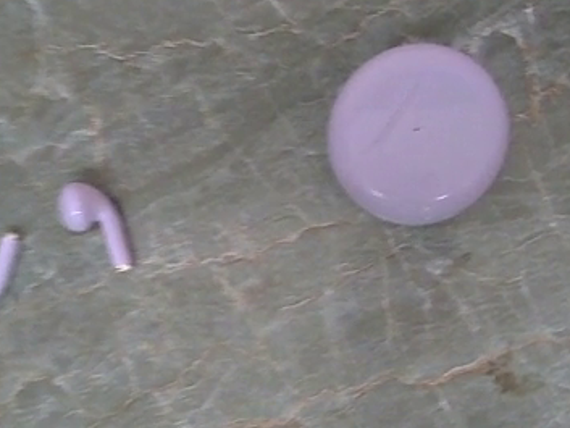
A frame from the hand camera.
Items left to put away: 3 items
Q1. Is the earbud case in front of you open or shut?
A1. It is shut

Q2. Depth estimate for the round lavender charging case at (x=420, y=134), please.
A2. 170 mm

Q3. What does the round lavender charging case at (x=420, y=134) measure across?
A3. 48 mm

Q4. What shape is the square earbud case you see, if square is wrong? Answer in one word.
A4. Round

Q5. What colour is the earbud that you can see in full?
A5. The earbud is light purple.

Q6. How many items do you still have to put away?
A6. I still have 3 items to put away.

